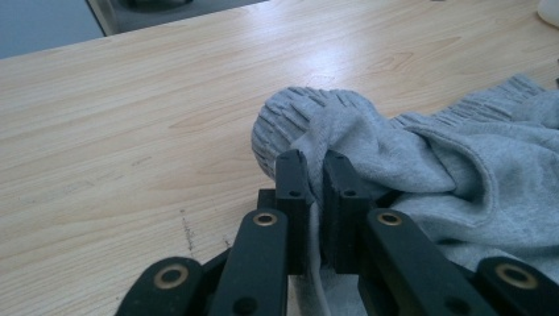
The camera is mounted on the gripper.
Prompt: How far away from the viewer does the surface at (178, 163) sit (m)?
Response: 0.21

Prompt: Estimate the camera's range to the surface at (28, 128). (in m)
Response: 0.23

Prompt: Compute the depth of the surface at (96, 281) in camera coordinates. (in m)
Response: 0.16

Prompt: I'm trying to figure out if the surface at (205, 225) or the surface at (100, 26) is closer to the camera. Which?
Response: surface at (205, 225)

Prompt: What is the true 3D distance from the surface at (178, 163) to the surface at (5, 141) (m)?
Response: 0.15

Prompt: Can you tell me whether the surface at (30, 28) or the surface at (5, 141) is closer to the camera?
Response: surface at (5, 141)

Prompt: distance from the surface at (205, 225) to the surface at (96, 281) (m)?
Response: 0.07

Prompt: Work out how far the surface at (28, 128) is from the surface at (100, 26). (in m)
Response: 1.22

